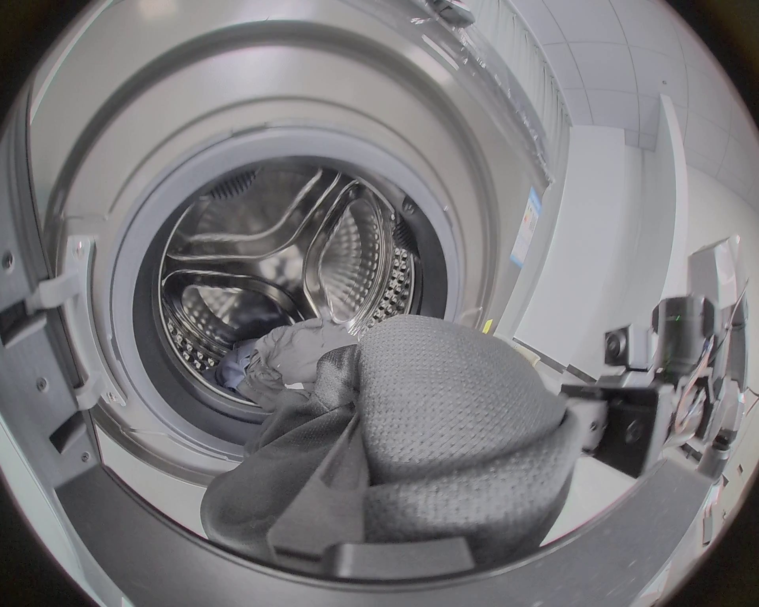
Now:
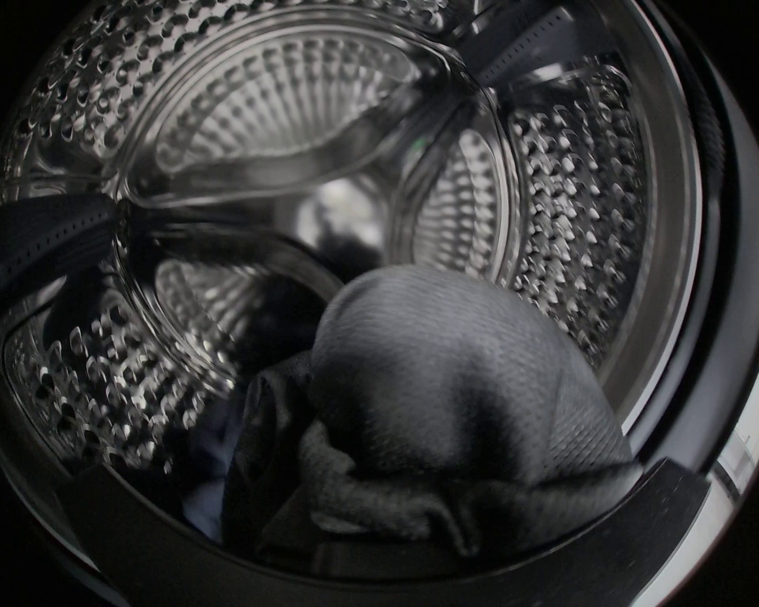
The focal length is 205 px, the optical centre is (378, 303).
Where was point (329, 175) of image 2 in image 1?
[278, 248]
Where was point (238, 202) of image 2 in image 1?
[235, 260]
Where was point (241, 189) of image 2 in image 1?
[236, 254]
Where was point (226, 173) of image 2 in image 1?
[227, 246]
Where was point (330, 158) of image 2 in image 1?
[278, 238]
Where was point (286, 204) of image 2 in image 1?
[257, 261]
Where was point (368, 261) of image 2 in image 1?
[296, 283]
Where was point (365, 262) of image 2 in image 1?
[294, 284]
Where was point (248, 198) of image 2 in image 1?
[240, 258]
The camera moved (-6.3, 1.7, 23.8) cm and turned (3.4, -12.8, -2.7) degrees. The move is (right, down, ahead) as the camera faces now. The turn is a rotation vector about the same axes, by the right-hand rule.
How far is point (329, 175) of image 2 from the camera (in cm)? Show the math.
Same point in image 1: (278, 248)
Lens distortion: too large to triangulate
Depth ≈ 14.9 cm
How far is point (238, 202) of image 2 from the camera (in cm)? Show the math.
Same point in image 1: (235, 260)
Lens distortion: too large to triangulate
Depth ≈ 14.0 cm
